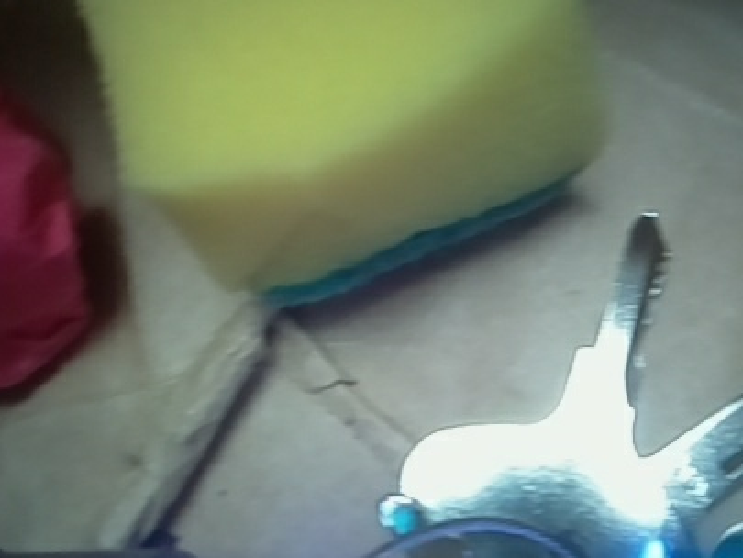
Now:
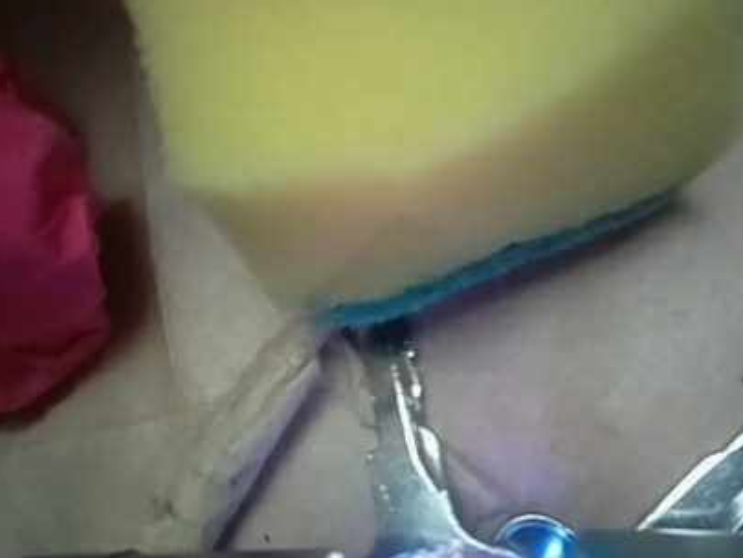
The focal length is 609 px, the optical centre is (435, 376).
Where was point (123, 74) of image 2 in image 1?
[101, 99]
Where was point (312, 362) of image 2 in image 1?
[258, 338]
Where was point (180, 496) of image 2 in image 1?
[148, 455]
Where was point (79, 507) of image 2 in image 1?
[64, 470]
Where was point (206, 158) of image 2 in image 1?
[152, 167]
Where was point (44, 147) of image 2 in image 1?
[32, 162]
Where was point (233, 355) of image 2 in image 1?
[195, 336]
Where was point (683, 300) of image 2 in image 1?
[577, 281]
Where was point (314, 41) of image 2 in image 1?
[234, 75]
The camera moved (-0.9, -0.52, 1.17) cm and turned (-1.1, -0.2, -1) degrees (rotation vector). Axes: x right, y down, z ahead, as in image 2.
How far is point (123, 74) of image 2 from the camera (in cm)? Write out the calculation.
Match in image 1: (101, 99)
Lens distortion: too large to triangulate
Depth ≈ 7.8 cm
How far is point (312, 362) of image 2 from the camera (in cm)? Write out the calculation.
Match in image 1: (258, 338)
Lens distortion: small
Without the rotation = (258, 338) rotated by (1.1, 0.2, 1) degrees = (261, 323)
Parallax in x = 261 - 312 = -51 px
Pixels from centre = 261 - 435 = -174 px
Depth = (focal length · move right - pixels from centre · move ahead) / parallax = (609 · (-0.9) - (-174) · 1.17) / (-51) = (-548.1 - (-203.58)) / (-51) = -344.52 / (-51) = 6.8 cm
